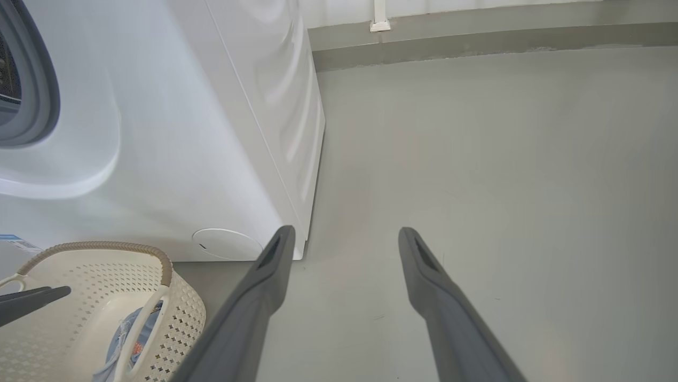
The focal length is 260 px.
> From the camera, how far is the wall skirting at [477, 36] in mm? Tell me briefly.
Close to 795 millimeters.
> From the camera, how far is point [211, 280] in mm? Tell me briefly.
Close to 463 millimeters.
> From the camera, how far is point [371, 234] in mm? Tell me briefly.
Close to 472 millimeters.
> From the camera, how far is point [156, 288] in mm? Tell me briefly.
Close to 448 millimeters.
> From the camera, how far is point [58, 155] in mm? Tell me briefly.
Close to 300 millimeters.
> From the camera, how far is point [140, 210] in mm? Tell me briefly.
Close to 347 millimeters.
> Which is nearer to us in this shot, point [348, 186] or point [550, 52]? Tell me briefly.
Point [348, 186], I think.
> Find the real distance, not the image one, between the wall skirting at [477, 36] and point [156, 288]. [mm] Tell me briefly.
Somewhere around 1047 millimeters.
